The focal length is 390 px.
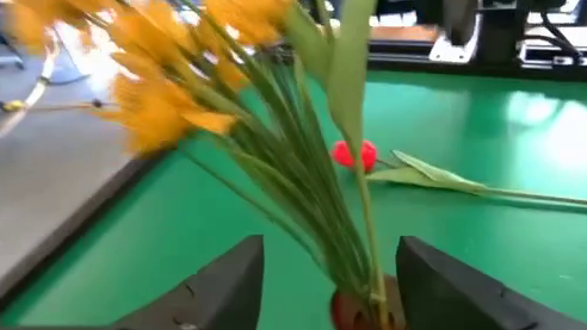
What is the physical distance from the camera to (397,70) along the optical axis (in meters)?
0.600

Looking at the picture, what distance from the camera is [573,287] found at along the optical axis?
28.2cm

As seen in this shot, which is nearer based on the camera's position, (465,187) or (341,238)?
(341,238)

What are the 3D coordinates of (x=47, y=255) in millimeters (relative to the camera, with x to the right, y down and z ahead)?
(-254, 94, 392)

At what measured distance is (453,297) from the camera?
0.234ft

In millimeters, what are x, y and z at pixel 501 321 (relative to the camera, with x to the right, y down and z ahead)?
(33, 25, 59)

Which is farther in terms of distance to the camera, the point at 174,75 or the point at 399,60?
the point at 399,60

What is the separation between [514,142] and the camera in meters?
0.423

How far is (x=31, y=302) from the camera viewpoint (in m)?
0.355

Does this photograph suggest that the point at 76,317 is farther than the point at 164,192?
No

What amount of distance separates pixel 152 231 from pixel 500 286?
15.18 inches

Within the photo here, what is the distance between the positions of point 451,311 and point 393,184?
0.340m

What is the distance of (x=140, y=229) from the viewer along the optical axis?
411 mm

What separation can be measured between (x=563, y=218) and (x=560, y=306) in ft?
0.308

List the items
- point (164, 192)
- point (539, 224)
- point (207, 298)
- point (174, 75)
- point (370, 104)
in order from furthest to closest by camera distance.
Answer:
point (370, 104)
point (164, 192)
point (539, 224)
point (174, 75)
point (207, 298)

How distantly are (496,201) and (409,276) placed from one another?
1.036 ft

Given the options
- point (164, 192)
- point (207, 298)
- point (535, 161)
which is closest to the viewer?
point (207, 298)

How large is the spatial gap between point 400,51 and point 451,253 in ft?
1.333

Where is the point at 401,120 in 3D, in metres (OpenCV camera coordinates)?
(0.137, -0.055, 0.492)

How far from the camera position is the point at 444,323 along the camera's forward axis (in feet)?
0.248

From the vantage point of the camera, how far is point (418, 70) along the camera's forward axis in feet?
1.922

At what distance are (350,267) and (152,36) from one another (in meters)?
0.121

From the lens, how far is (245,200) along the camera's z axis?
1.381 ft
